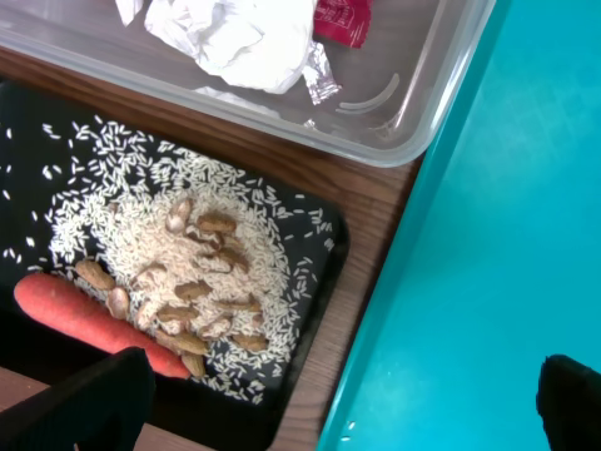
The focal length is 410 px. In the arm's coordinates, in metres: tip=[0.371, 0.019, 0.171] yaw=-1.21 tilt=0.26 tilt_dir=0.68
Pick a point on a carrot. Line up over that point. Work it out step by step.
Carrot: at (51, 301)
Spot straight below the gripper: (368, 223)
Error right in the picture ≈ -0.216 m
Error up in the picture ≈ -0.057 m
Picture right, in the arm's axes = (cos(yaw), sin(yaw)) = (cos(-1.21), sin(-1.21)) = (0.353, -0.936)
Picture up, in the arm's axes = (-sin(yaw), cos(yaw)) = (0.936, 0.353)
Move = error right × picture right + error up × picture up = -0.216 × (0.353, -0.936) + (-0.057) × (0.936, 0.353) = (-0.130, 0.182) m
Target = tip + move = (0.371, 0.019) + (-0.130, 0.182) = (0.241, 0.201) m
Distance to move = √((-0.130)² + 0.182²) = 0.224 m
Lined up to begin with (within 0.02 m)? 0.224 ≥ 0.02, so no
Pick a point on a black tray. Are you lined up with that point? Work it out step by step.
Black tray: at (227, 424)
Spot straight below the gripper: (368, 223)
Error right in the picture ≈ -0.099 m
Error up in the picture ≈ -0.149 m
Picture right, in the arm's axes = (cos(yaw), sin(yaw)) = (cos(-1.21), sin(-1.21)) = (0.353, -0.936)
Picture up, in the arm's axes = (-sin(yaw), cos(yaw)) = (0.936, 0.353)
Move = error right × picture right + error up × picture up = -0.099 × (0.353, -0.936) + (-0.149) × (0.936, 0.353) = (-0.174, 0.040) m
Target = tip + move = (0.371, 0.019) + (-0.174, 0.040) = (0.197, 0.059) m
Distance to move = √((-0.174)² + 0.040²) = 0.179 m
Lined up (within 0.02 m)? 0.179 ≥ 0.02, so no
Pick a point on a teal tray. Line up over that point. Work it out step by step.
Teal tray: at (569, 249)
Spot straight below the gripper: (368, 223)
Error right in the picture ≈ 0.129 m
Error up in the picture ≈ -0.013 m
Picture right, in the arm's axes = (cos(yaw), sin(yaw)) = (cos(-1.21), sin(-1.21)) = (0.353, -0.936)
Picture up, in the arm's axes = (-sin(yaw), cos(yaw)) = (0.936, 0.353)
Move = error right × picture right + error up × picture up = 0.129 × (0.353, -0.936) + (-0.013) × (0.936, 0.353) = (0.033, -0.125) m
Target = tip + move = (0.371, 0.019) + (0.033, -0.125) = (0.404, -0.106) m
Distance to move = √(0.033² + (-0.125)²) = 0.129 m
Lined up to begin with (within 0.02 m)? 0.129 ≥ 0.02, so no
